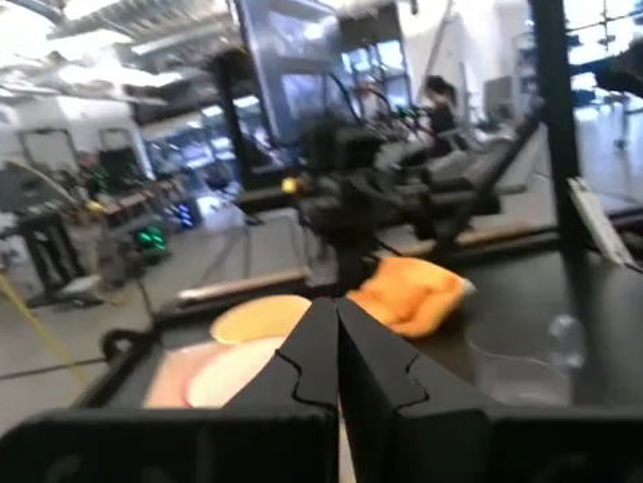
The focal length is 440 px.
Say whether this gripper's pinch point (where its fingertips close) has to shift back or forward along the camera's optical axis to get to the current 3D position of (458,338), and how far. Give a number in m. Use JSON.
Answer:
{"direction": "forward", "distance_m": 0.409}

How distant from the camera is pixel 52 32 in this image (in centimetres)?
444.5

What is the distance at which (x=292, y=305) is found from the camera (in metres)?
0.374

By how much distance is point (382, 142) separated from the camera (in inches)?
22.38

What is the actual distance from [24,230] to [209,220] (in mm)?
2195

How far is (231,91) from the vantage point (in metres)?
1.256

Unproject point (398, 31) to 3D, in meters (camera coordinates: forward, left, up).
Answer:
(4.797, -0.833, 2.291)

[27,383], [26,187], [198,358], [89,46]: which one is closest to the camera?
[198,358]

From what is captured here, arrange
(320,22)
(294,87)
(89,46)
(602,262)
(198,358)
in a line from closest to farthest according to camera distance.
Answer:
(198,358) → (602,262) → (294,87) → (320,22) → (89,46)

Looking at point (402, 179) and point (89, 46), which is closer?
point (402, 179)

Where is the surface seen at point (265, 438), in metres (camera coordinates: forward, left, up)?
(0.035, 0.005, -0.016)

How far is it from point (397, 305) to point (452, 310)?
81 mm

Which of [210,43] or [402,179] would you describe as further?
[210,43]

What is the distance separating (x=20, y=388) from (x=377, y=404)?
139.19 inches

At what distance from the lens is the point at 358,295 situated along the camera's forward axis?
63.2 centimetres

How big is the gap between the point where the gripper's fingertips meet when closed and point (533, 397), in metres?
0.295

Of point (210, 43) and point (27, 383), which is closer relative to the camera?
point (27, 383)

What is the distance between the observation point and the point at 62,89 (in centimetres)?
507.8

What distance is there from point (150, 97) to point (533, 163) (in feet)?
17.845

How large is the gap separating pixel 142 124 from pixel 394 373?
596.4 cm

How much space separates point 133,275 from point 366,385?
16.310ft

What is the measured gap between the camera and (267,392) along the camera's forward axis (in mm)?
61

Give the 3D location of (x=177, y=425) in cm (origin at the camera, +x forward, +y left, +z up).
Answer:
(3.4, 1.2, -1.5)

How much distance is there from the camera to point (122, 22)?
15.007ft

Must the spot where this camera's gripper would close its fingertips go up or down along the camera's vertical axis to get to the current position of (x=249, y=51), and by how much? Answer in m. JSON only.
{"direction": "up", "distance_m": 0.490}

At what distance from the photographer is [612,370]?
399 millimetres

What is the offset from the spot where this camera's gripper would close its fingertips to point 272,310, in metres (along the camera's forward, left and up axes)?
(0.265, 0.046, -0.040)
